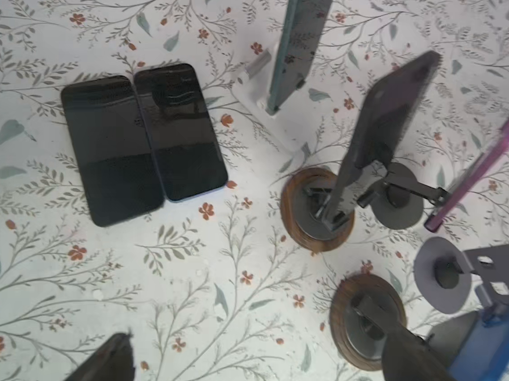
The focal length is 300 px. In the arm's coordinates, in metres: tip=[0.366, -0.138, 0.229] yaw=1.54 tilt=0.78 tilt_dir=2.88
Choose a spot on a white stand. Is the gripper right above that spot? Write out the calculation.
White stand: pixel (258, 98)
Where the gripper would land: (208, 297)
Offset right in the picture: about 0.048 m
Offset up in the picture: about 0.214 m
Picture right, in the arm's axes = (cos(yaw), sin(yaw)) = (cos(1.54), sin(1.54)) = (0.031, 1.000)
Picture up, in the arm's axes = (-sin(yaw), cos(yaw)) = (-1.000, 0.031)
Move = offset right * picture right + offset up * picture up = 0.048 * (0.031, 1.000) + 0.214 * (-1.000, 0.031) = (-0.213, 0.055) m
New position = tip + move = (0.366, -0.138) + (-0.213, 0.055) = (0.153, -0.083) m
Distance to move = sqrt((-0.213)^2 + 0.055^2) = 0.220 m
Lined up (within 0.02 m)? 0.220 >= 0.02, so no
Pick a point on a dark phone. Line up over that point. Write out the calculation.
Dark phone: pixel (388, 130)
Where the gripper would land: (208, 297)
Offset right in the picture: about 0.115 m
Offset up in the picture: about 0.115 m
Picture right, in the arm's axes = (cos(yaw), sin(yaw)) = (cos(1.54), sin(1.54)) = (0.031, 1.000)
Picture up, in the arm's axes = (-sin(yaw), cos(yaw)) = (-1.000, 0.031)
Move = offset right * picture right + offset up * picture up = 0.115 * (0.031, 1.000) + 0.115 * (-1.000, 0.031) = (-0.111, 0.119) m
New position = tip + move = (0.366, -0.138) + (-0.111, 0.119) = (0.255, -0.019) m
Distance to move = sqrt((-0.111)^2 + 0.119^2) = 0.163 m
Lined up already (within 0.02 m)? 0.163 >= 0.02, so no
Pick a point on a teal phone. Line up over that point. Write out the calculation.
Teal phone: pixel (311, 19)
Where the gripper would land: (208, 297)
Offset right in the picture: about 0.068 m
Offset up in the picture: about 0.219 m
Picture right, in the arm's axes = (cos(yaw), sin(yaw)) = (cos(1.54), sin(1.54)) = (0.031, 1.000)
Picture up, in the arm's axes = (-sin(yaw), cos(yaw)) = (-1.000, 0.031)
Move = offset right * picture right + offset up * picture up = 0.068 * (0.031, 1.000) + 0.219 * (-1.000, 0.031) = (-0.217, 0.075) m
New position = tip + move = (0.366, -0.138) + (-0.217, 0.075) = (0.149, -0.063) m
Distance to move = sqrt((-0.217)^2 + 0.075^2) = 0.230 m
Lined up already (within 0.02 m)? 0.230 >= 0.02, so no
